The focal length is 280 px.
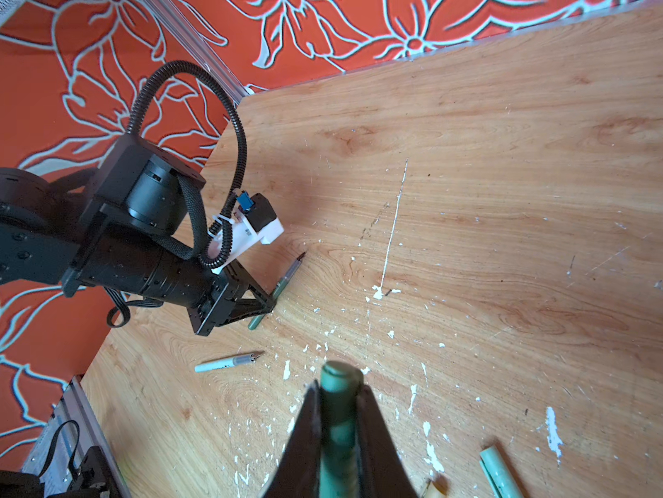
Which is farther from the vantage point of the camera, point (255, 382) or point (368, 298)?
point (255, 382)

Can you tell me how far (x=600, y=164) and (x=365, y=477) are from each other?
32.7 cm

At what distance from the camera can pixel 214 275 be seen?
1.017 feet

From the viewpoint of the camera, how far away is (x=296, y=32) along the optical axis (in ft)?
1.751

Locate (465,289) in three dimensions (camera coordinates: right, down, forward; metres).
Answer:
(0.130, 0.037, 0.268)

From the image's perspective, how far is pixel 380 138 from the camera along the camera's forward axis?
1.349 ft

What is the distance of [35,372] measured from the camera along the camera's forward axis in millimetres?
567

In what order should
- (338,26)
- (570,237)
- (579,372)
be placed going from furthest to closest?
(338,26) > (570,237) > (579,372)

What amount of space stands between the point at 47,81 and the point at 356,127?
566mm

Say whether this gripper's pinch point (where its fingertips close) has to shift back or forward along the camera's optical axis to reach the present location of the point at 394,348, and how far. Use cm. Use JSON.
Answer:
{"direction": "forward", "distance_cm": 18.7}

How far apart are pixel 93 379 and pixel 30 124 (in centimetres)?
45.5

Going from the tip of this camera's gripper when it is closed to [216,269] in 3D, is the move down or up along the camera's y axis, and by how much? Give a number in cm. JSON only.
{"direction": "up", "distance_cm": 2.8}

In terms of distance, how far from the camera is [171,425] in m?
0.404

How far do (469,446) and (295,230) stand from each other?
0.317m

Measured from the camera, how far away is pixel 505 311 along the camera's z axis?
0.800 ft

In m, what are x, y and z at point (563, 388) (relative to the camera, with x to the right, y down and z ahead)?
(0.174, 0.097, 0.206)

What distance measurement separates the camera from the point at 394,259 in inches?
12.65

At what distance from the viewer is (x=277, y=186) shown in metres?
0.502

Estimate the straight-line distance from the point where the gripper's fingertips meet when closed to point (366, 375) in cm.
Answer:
20.8

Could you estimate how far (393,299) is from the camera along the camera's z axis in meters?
0.304

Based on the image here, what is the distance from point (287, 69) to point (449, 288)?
584 millimetres

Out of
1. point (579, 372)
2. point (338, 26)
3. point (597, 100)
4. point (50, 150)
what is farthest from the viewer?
point (50, 150)

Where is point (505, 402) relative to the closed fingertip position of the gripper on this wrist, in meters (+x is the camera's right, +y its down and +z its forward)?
(0.137, 0.066, 0.125)

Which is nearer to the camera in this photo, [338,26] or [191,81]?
[338,26]

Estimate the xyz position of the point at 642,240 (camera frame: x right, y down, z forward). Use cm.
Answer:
(24.6, -0.6, 21.3)

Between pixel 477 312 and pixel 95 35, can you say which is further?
pixel 95 35

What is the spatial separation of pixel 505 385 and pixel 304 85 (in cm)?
60.4
